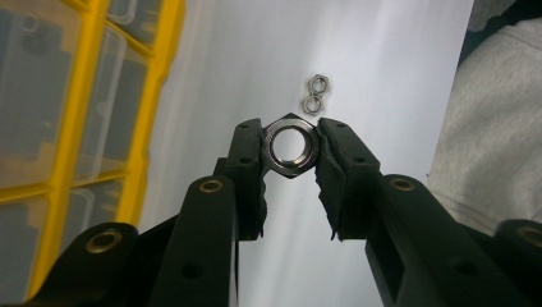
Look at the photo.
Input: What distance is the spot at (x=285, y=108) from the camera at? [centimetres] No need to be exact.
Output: 30 cm
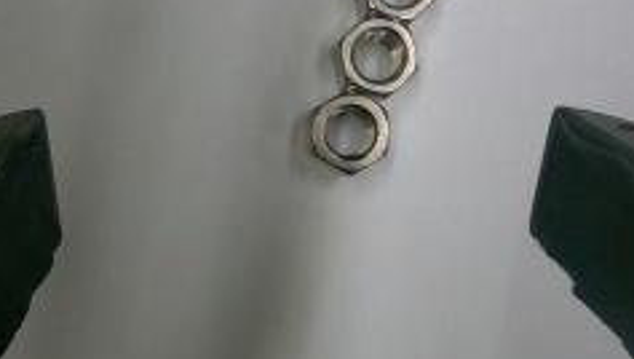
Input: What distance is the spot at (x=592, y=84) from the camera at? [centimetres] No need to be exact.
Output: 18 cm
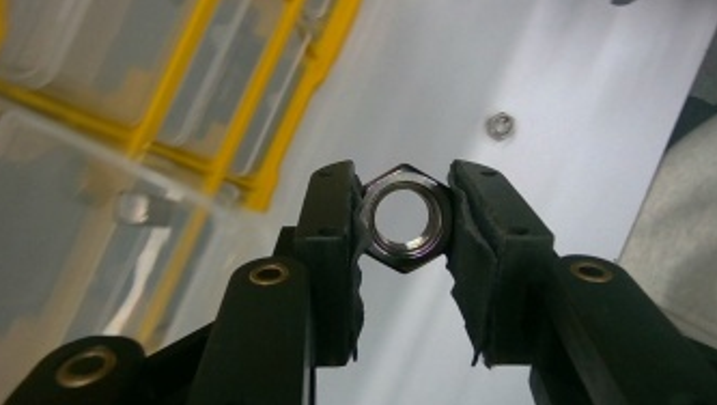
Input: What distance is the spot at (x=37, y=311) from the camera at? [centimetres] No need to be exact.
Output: 18 cm
